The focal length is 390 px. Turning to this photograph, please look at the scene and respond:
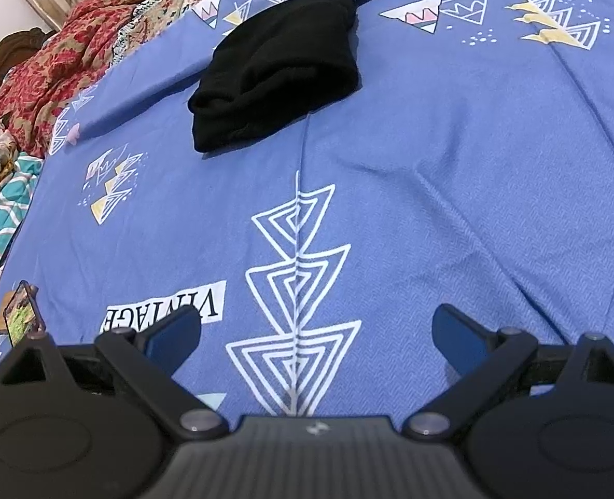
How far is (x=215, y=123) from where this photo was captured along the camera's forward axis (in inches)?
13.61

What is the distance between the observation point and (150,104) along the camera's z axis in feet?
1.67

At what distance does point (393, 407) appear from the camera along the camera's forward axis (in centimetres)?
19.2

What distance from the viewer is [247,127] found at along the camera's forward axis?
0.34m

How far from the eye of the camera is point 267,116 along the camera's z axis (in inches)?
13.36

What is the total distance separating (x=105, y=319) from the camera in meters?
0.33
